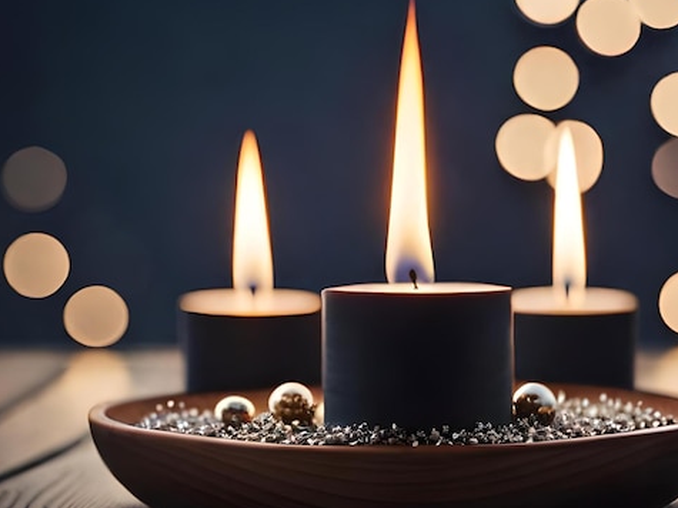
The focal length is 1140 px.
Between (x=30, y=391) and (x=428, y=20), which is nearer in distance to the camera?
(x=30, y=391)

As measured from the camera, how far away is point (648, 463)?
1.73 ft

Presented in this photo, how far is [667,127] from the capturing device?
6.13 ft

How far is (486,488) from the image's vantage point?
0.50 metres

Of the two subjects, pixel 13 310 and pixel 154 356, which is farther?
pixel 13 310

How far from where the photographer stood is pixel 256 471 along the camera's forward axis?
509 mm

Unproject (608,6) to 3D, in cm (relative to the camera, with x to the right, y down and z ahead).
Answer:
(45, -41, 188)

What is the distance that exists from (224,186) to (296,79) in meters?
0.22

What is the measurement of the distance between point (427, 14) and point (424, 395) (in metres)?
1.40

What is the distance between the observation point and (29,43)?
1.90 metres

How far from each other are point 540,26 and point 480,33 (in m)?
0.10

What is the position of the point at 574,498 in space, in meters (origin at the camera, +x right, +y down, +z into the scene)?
(0.11, 0.11, 0.52)

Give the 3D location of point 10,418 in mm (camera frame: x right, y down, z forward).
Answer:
(-287, 144, 995)

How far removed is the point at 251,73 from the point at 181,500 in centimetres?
141

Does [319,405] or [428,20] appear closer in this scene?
[319,405]

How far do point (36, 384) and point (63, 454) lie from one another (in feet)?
1.43

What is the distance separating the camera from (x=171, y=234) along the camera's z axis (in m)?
1.92

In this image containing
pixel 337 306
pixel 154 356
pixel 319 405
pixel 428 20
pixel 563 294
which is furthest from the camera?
pixel 428 20

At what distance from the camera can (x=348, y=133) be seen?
6.21 ft

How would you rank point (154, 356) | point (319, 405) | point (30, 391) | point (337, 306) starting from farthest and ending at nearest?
point (154, 356), point (30, 391), point (319, 405), point (337, 306)

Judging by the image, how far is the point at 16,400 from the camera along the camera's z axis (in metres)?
1.11

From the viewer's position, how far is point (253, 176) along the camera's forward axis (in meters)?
0.99

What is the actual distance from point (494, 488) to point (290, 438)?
12 centimetres
